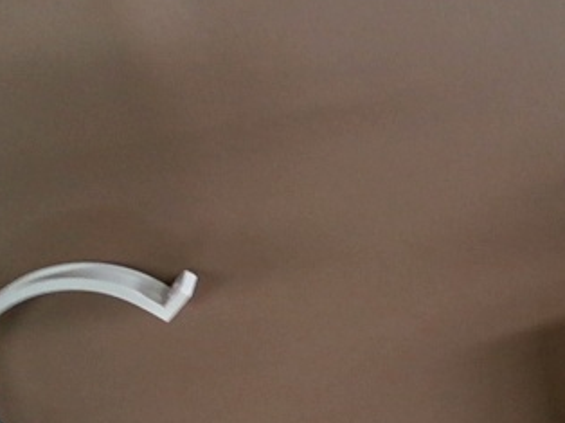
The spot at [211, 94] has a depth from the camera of 15.8 inches.
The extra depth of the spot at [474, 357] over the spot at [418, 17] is 2.7 inches.
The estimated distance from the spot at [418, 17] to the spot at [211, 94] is 4.9 inches.
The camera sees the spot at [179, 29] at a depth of 15.4 inches.
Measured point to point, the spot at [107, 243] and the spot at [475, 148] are 9.0 inches apart.
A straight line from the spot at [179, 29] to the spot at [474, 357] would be 11.0 inches long.
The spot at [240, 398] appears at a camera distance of 18.3 inches.
